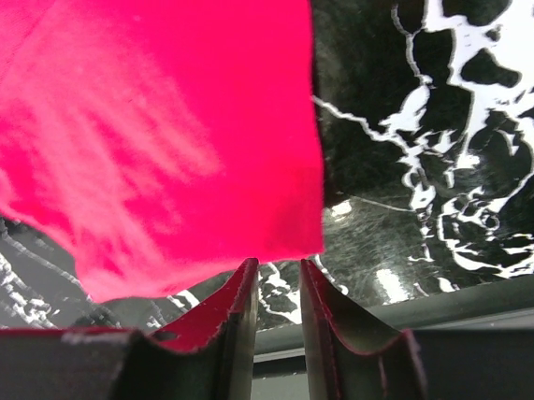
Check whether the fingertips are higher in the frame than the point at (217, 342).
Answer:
Yes.
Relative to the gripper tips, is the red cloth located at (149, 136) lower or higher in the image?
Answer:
Higher.
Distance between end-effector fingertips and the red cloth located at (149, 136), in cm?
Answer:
~8.2 centimetres.
